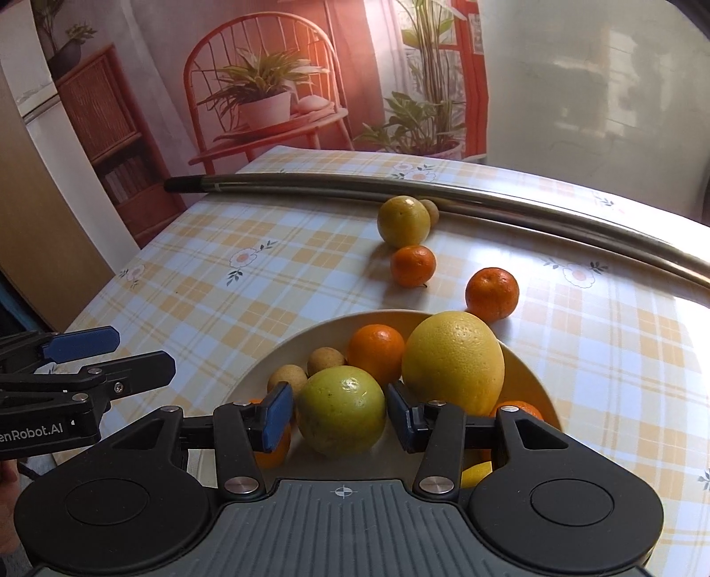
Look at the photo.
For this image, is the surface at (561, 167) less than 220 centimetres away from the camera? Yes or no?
yes
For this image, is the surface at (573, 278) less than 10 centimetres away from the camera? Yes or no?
no
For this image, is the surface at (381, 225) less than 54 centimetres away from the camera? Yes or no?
yes
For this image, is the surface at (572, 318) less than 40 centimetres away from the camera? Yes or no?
yes
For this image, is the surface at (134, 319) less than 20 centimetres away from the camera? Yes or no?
no
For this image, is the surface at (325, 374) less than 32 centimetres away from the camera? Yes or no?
yes
